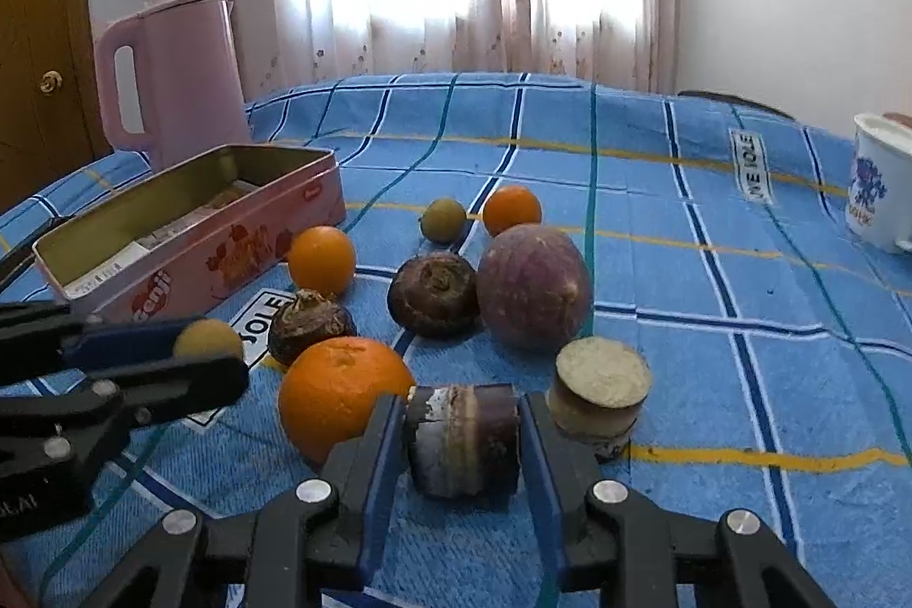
| the purple round fruit seen at column 534, row 294/the pink tin box seen at column 171, row 244 farther from lens | The pink tin box |
| gripper opening for the purple round fruit seen at column 534, row 294 | 4.4 centimetres |
